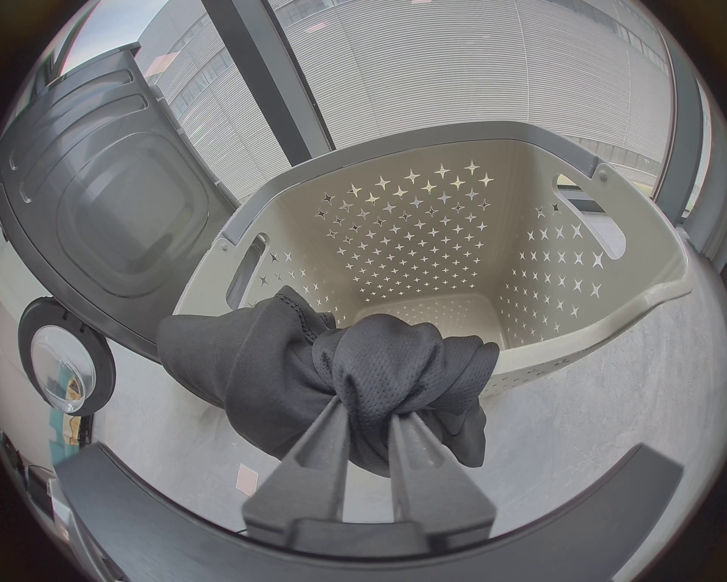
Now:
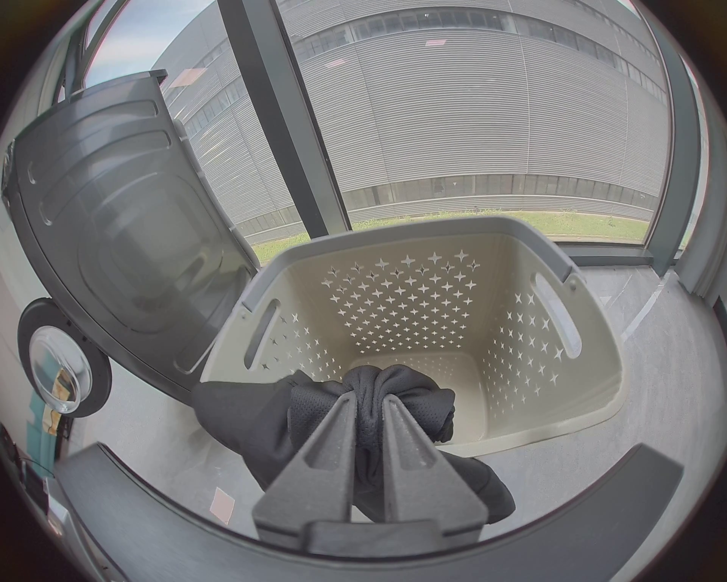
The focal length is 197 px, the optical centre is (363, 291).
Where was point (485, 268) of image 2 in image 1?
[499, 183]
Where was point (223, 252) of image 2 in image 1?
[210, 207]
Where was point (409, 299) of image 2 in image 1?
[416, 227]
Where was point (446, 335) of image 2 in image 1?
[459, 273]
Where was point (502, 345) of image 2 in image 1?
[524, 273]
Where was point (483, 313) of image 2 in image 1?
[498, 241]
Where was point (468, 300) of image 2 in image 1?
[482, 225]
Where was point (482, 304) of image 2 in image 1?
[498, 229]
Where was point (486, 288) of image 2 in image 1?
[501, 208]
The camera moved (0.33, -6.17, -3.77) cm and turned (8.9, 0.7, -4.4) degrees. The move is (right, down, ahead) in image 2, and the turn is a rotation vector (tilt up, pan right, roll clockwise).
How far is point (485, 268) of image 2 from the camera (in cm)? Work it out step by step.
Match in image 1: (499, 183)
Lens distortion: too large to triangulate
Depth by eye ~ 26.9 cm
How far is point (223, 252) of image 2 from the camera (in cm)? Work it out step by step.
Match in image 1: (210, 207)
Lens distortion: too large to triangulate
Depth by eye ~ 40.3 cm
